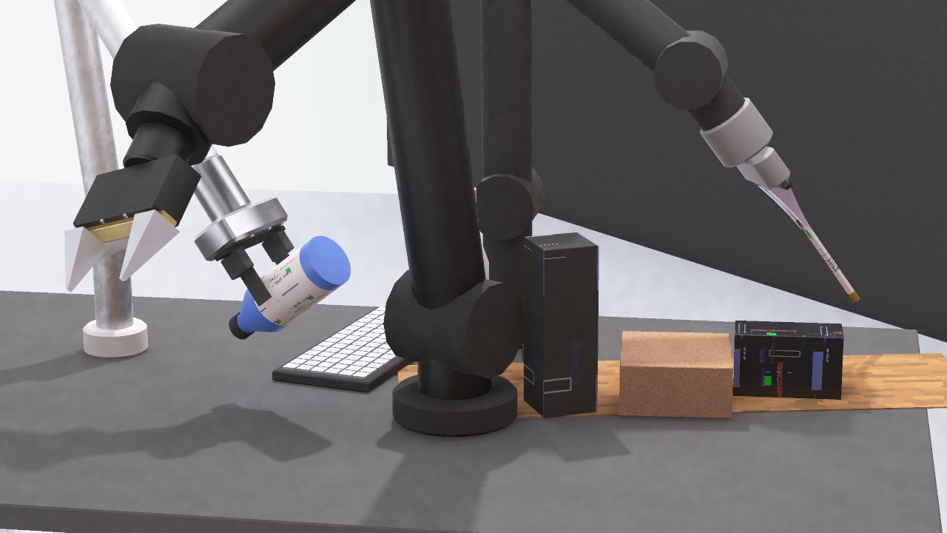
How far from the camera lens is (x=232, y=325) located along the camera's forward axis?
7.902 feet

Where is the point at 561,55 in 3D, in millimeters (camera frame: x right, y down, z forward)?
(289, -697, 6732)

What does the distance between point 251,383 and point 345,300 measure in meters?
3.46

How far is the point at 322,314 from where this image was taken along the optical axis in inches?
109.03

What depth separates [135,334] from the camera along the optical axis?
2.58 metres

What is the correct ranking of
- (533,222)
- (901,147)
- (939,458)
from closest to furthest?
(939,458) → (901,147) → (533,222)

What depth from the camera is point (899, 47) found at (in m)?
5.48

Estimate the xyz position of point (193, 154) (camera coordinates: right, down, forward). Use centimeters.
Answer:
(-27.3, -10.9, 198.5)

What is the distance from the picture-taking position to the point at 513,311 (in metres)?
2.31

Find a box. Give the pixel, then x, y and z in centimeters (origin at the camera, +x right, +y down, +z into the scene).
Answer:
(788, 360), at (37.1, 11.0, 240.1)

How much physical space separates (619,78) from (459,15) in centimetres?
90.5

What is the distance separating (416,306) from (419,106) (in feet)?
0.80

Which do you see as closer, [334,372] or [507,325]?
[507,325]

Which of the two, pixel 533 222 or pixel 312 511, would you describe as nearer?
pixel 312 511

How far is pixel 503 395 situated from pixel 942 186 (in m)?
3.36

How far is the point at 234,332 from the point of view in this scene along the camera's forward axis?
2.41m

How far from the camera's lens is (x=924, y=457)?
222.4cm

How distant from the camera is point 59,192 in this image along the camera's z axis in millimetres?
7321
